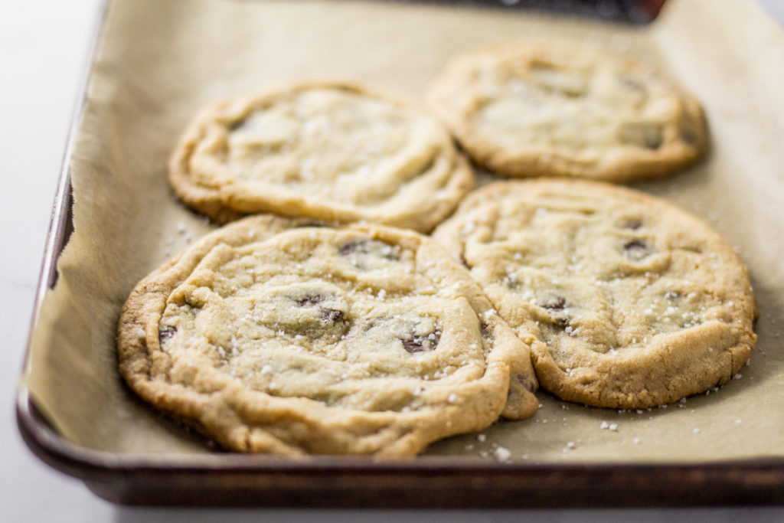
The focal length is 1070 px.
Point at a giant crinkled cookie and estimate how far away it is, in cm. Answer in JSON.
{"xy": [321, 340], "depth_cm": 28.5}
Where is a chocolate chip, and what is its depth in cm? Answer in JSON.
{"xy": [367, 248], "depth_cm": 31.6}
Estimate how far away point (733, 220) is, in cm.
34.8
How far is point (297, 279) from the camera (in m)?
0.302
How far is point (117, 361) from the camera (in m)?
0.277
